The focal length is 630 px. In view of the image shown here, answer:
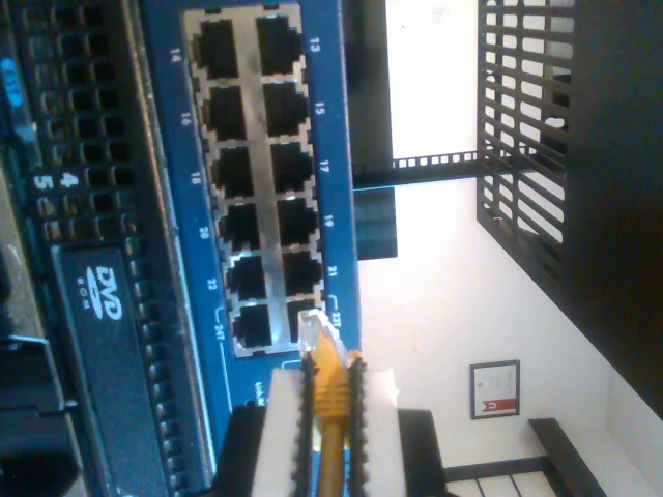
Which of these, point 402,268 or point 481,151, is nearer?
point 481,151

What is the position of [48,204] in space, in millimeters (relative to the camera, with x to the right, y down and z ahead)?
(-65, -9, 142)

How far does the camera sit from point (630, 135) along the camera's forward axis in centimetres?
32.0

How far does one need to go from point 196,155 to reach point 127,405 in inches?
2.60

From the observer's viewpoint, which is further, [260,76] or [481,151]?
[481,151]

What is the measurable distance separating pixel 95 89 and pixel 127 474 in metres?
0.100

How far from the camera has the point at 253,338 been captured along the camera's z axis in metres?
0.172

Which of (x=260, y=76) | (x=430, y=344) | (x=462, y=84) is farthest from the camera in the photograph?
(x=430, y=344)

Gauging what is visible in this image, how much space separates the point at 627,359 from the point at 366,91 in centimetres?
208.0

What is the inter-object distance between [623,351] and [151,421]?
0.274 m

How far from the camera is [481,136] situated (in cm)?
58.3

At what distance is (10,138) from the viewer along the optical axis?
135 mm

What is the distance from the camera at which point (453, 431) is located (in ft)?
12.598

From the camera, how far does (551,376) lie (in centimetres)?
375.4

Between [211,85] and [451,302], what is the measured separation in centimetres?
317.8

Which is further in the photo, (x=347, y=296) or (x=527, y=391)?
(x=527, y=391)

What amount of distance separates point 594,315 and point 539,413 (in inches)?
148.03

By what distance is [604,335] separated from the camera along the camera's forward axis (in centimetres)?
36.7

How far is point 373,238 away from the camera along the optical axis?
2967 mm

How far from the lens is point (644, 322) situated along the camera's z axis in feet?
1.061

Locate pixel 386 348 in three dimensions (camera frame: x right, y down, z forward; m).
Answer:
(0.258, 0.556, 3.415)

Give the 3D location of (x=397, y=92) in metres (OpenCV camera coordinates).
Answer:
(0.239, -0.631, 2.604)

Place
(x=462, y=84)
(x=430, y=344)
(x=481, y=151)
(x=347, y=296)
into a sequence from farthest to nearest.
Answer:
(x=430, y=344)
(x=462, y=84)
(x=481, y=151)
(x=347, y=296)
